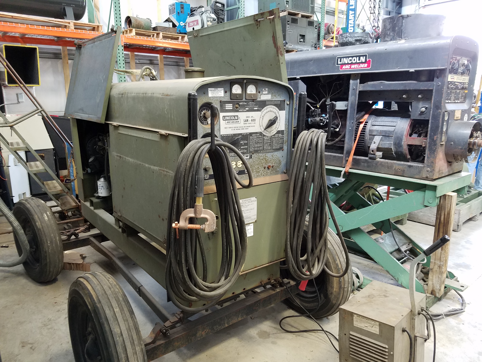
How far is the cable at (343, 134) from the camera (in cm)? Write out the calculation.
Edge pixels: (327, 145), (365, 112)
Real span ≈ 44.4 cm
Apparent span = √((365 − 327)² + (145 − 112)²) = 50 px
Focal length ≈ 360 px
Depth = focal length × real span ÷ apparent span = 360 × 44.4 ÷ 50 = 319.7 cm
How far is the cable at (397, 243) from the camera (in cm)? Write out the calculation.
Edge pixels: (388, 219), (413, 259)
Real span ≈ 39.3 cm
Apparent span = √((413 − 388)² + (259 − 219)²) = 47 px
Depth = focal length × real span ÷ apparent span = 360 × 39.3 ÷ 47 = 301.0 cm
